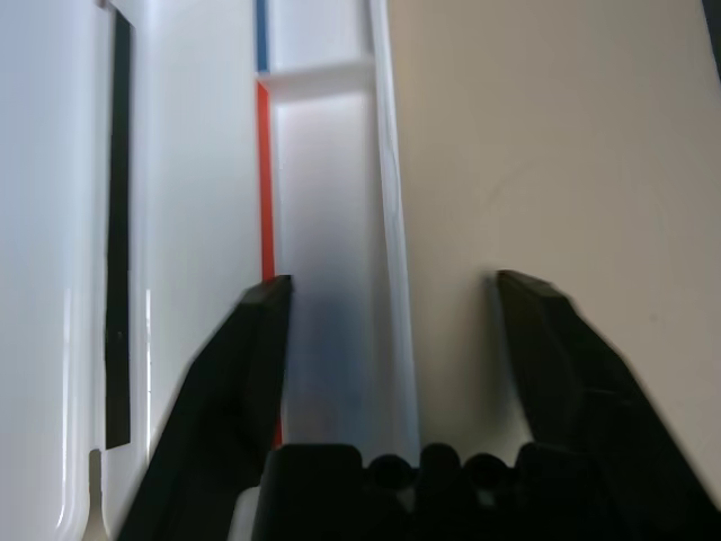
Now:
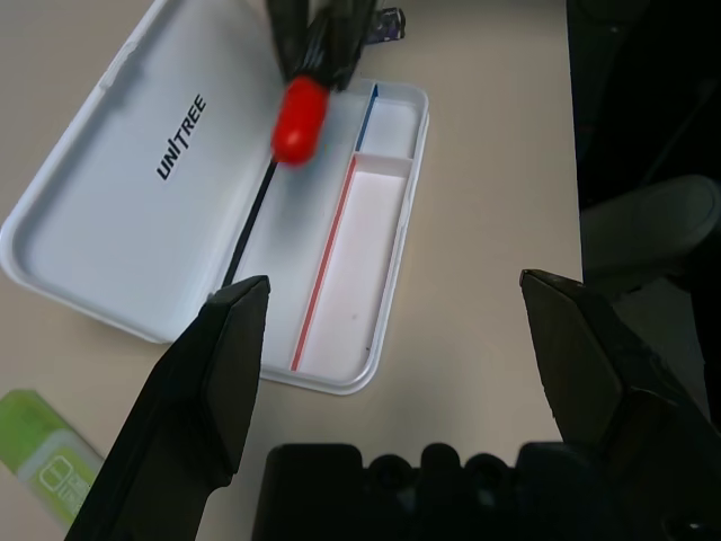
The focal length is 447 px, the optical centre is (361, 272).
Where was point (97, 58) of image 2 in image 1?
out of view
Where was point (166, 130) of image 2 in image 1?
out of view
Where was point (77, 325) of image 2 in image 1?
out of view
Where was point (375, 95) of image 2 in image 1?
out of view
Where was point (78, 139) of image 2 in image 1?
out of view
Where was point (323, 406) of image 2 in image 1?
out of view
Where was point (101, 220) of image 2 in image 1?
out of view
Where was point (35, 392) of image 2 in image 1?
out of view
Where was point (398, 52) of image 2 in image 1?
out of view
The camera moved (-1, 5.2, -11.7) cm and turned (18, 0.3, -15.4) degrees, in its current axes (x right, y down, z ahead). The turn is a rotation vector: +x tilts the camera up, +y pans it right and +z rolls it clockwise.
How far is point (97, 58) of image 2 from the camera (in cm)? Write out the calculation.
Match in image 1: out of view, so can't triangulate
Depth by eye ≈ 31.5 cm
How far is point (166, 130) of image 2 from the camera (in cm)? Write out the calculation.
Match in image 1: out of view, so can't triangulate
Depth by eye ≈ 21.1 cm
